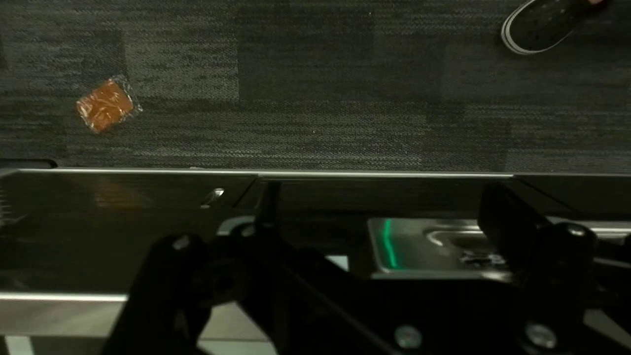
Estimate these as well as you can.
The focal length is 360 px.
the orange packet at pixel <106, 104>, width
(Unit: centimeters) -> ~10.9 cm.
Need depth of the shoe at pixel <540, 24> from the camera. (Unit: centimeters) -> ~82.8 cm.
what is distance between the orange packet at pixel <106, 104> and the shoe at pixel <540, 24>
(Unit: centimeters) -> ~111.0 cm.
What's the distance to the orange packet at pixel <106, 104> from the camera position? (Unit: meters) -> ~0.992 m.
